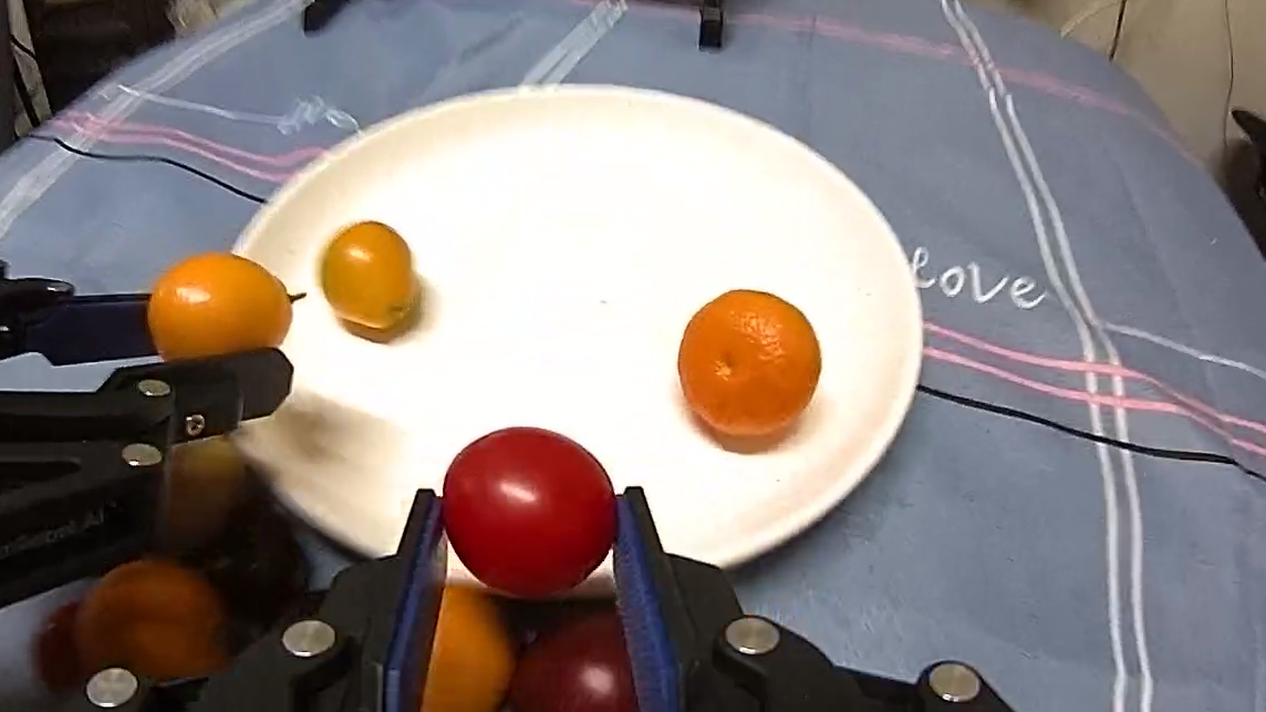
**Question:** I need the width of the red tomato. (in m) Tell me briefly.
**Answer:** Somewhere near 0.029 meters.

